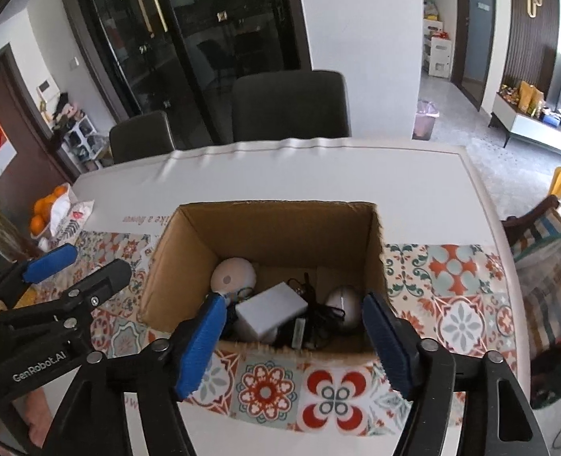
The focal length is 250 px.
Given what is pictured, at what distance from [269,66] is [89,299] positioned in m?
1.518

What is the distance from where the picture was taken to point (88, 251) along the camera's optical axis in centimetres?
51.5

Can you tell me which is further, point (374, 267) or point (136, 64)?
point (136, 64)

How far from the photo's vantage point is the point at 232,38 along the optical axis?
1.101m

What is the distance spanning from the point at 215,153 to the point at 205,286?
0.400 meters

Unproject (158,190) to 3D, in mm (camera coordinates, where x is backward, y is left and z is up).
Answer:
(-582, 321, 99)

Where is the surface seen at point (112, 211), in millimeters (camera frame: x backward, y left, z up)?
(-587, 488, 51)

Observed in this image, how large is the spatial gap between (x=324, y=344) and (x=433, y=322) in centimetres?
15.9

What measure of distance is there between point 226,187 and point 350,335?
0.392 m

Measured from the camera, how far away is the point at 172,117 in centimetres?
169.1

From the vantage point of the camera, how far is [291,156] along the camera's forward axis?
54.6cm

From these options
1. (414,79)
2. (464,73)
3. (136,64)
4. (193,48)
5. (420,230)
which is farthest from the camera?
(464,73)

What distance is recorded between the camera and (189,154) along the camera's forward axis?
2.126 ft

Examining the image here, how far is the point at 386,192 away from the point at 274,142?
306 millimetres

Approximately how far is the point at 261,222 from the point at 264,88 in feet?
1.894

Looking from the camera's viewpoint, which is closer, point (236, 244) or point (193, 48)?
point (236, 244)

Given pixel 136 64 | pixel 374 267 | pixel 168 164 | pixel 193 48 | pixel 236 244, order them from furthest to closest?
pixel 136 64, pixel 193 48, pixel 168 164, pixel 236 244, pixel 374 267

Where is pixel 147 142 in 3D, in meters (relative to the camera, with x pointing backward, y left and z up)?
(-0.727, 0.464, 0.296)

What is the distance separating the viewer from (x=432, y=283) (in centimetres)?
31.1

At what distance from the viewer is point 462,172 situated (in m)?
0.423

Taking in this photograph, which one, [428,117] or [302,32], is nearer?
[302,32]

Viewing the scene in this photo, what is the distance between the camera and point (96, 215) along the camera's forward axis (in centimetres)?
60.1

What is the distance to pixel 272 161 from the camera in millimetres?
547
